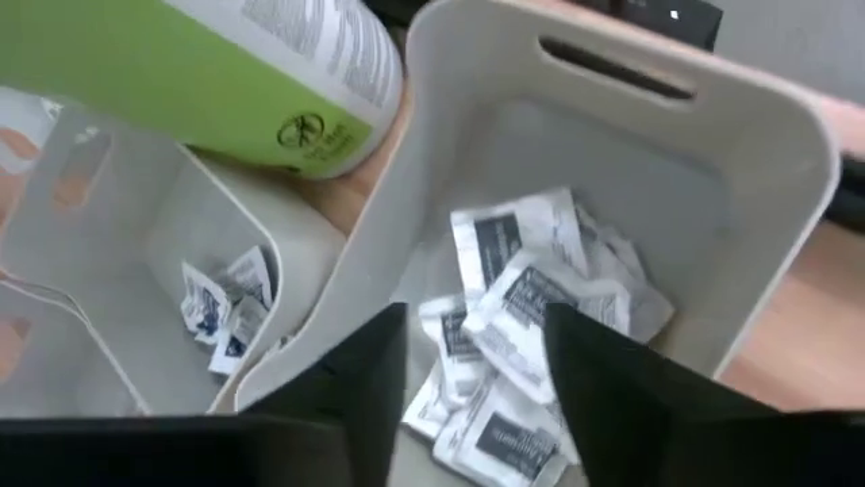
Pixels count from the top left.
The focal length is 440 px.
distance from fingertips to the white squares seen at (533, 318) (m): 0.09
